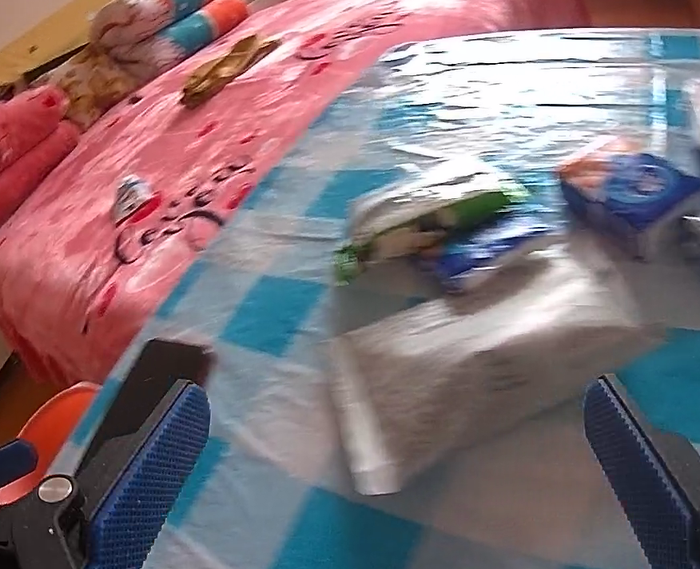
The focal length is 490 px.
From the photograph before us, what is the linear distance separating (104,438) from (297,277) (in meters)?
0.163

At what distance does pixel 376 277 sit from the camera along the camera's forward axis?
283 mm

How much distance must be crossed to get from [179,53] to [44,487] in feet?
7.076

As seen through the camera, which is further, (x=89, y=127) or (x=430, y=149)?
(x=89, y=127)

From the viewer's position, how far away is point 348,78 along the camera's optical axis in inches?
31.60

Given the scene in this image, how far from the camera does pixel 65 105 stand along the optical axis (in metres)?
1.546

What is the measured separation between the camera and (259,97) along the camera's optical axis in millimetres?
970

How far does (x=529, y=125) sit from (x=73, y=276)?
74.6 centimetres

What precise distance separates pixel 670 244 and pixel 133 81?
2159 mm

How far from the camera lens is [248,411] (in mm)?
253

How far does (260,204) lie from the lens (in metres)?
0.389

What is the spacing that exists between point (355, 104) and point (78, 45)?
2199 millimetres

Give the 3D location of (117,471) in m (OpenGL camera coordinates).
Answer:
(-0.043, -0.035, -0.079)

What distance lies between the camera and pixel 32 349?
105.0cm

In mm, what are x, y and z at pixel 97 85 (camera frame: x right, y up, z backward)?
(-1099, 818, -1784)

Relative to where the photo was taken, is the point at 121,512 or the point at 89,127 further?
the point at 89,127

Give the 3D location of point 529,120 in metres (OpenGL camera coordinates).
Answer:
(0.132, 0.121, -0.333)

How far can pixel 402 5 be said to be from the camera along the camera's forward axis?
106.0cm

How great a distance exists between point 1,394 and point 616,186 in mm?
2087

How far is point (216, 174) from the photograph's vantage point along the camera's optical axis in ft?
2.527

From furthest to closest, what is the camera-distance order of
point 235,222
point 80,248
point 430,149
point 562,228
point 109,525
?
point 80,248, point 235,222, point 430,149, point 562,228, point 109,525

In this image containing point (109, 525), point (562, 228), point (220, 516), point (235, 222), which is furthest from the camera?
point (235, 222)

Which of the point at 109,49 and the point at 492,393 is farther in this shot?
the point at 109,49
